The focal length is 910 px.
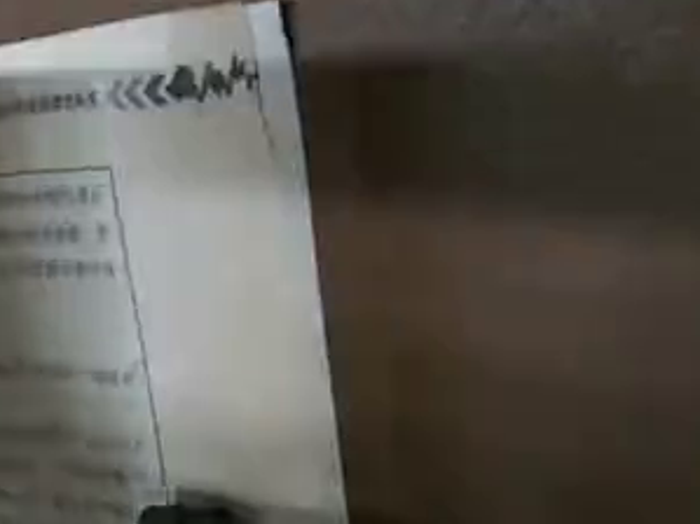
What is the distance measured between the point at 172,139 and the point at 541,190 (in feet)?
0.21

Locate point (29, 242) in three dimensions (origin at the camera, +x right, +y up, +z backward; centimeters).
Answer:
(-6.2, 0.4, -16.9)

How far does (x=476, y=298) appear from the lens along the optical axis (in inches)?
4.61

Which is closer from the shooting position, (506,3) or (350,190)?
(506,3)

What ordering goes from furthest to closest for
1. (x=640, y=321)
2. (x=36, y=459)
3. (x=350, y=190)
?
(x=36, y=459)
(x=350, y=190)
(x=640, y=321)

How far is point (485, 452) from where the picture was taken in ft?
0.40

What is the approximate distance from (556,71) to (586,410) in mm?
39

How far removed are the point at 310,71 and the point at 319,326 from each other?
0.04 meters

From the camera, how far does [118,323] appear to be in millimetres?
161

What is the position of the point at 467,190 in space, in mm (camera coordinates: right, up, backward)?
(14, 9, -114)

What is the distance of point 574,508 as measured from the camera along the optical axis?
0.12 m

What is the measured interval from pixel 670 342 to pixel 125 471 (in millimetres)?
107

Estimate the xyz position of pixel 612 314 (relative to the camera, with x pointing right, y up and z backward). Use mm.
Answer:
(29, -6, -105)

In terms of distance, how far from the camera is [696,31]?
92mm

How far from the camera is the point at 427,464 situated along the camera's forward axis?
0.425 ft

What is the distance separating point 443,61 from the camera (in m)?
0.11

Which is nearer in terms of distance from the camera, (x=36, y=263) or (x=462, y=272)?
(x=462, y=272)

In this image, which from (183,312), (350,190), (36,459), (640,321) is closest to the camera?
(640,321)

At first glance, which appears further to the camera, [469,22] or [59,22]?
[59,22]

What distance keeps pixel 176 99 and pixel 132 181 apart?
1.8 cm

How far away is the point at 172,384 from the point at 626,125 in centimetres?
9.1

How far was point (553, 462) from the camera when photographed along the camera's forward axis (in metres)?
0.12

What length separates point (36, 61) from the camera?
0.16 m
